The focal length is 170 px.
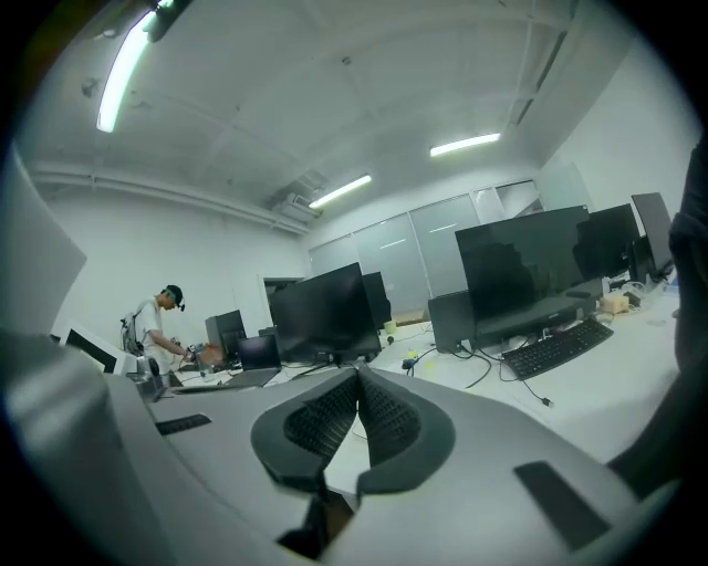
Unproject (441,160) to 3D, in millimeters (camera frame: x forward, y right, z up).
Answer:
(2804, 1776, 2575)

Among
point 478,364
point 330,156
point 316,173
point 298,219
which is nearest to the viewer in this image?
point 478,364

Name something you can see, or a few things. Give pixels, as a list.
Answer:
- person [155,322]

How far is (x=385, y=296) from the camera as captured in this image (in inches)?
49.08

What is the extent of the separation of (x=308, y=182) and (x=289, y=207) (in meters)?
0.708

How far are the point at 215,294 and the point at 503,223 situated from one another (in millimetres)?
3238

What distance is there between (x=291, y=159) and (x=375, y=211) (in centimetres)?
198.0

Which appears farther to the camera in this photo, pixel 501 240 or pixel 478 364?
pixel 478 364

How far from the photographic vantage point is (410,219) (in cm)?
317.8

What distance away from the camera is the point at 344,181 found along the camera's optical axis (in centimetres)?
361.9

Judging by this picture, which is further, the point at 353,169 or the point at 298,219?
the point at 298,219

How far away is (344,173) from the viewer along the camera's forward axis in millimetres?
3313

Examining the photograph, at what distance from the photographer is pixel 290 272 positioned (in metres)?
3.785

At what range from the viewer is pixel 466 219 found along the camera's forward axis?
107.42 inches

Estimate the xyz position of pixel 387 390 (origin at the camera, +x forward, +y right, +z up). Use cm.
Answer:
(7.4, 1.5, -5.2)

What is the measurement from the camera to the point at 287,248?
386.0 centimetres

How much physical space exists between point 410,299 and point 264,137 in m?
3.813

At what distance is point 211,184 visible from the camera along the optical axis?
7.454 ft
